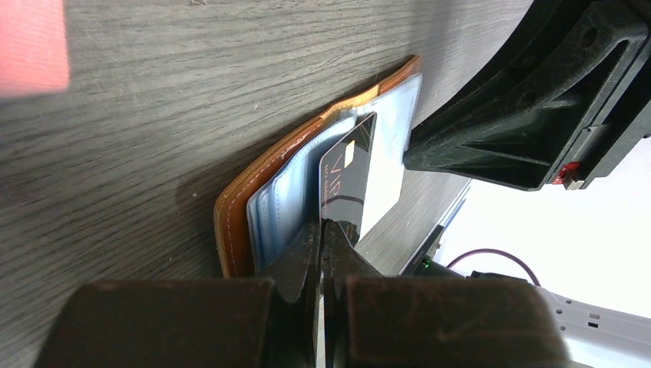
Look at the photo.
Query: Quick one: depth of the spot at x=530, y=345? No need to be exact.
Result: Around 0.03 meters.
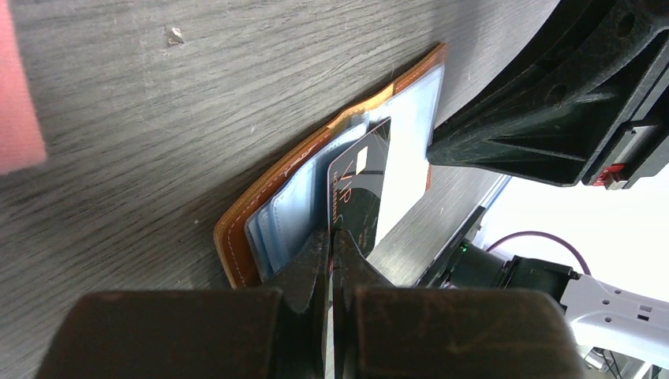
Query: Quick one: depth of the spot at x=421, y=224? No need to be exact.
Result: Around 0.31 meters.
